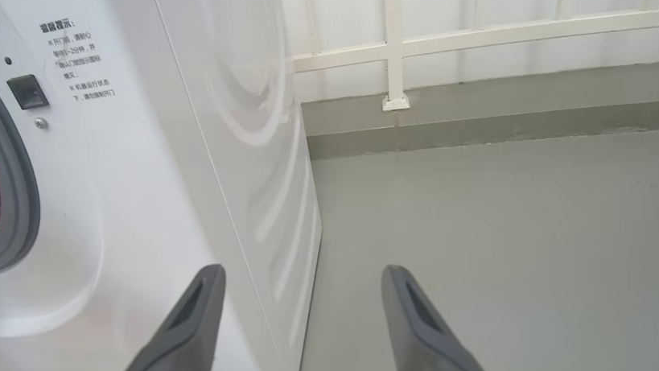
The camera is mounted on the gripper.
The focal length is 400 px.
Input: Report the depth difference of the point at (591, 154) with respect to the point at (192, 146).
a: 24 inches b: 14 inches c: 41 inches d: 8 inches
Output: a
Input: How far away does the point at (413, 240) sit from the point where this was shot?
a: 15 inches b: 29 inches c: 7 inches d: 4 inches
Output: b
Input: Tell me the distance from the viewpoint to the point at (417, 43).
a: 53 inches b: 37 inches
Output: b
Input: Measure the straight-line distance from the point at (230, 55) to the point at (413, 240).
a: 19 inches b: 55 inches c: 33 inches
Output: a
